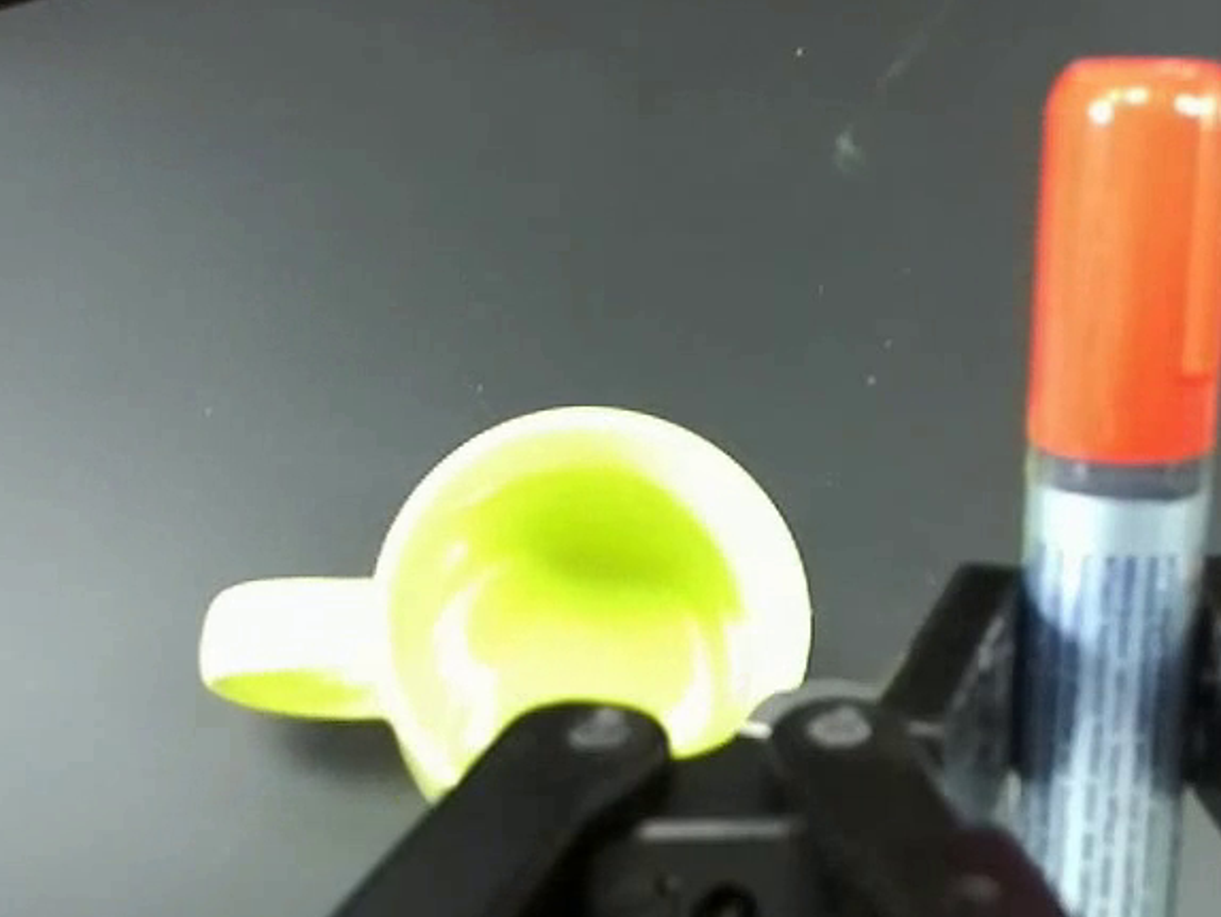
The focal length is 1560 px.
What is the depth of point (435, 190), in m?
0.43
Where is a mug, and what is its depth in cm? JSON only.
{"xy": [586, 571], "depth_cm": 37.7}
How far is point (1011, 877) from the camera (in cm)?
10.0
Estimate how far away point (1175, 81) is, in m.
0.14
